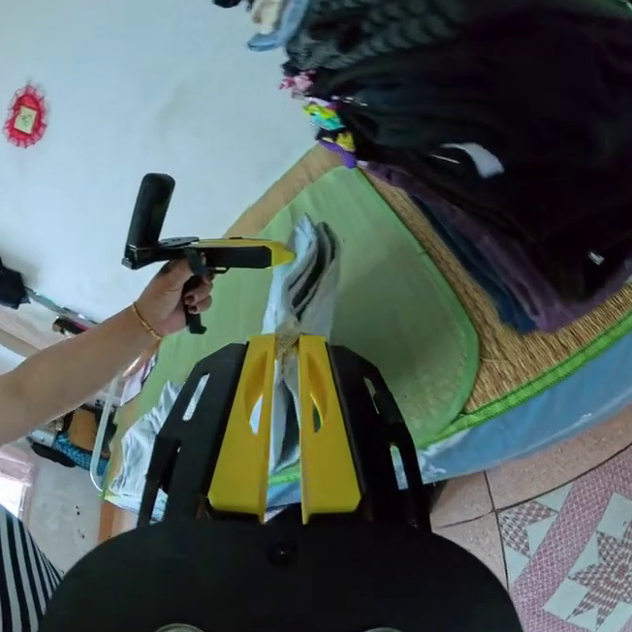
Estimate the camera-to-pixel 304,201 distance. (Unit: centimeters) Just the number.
92.7

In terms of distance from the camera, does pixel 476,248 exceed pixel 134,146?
no

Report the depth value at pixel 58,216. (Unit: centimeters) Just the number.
107.3

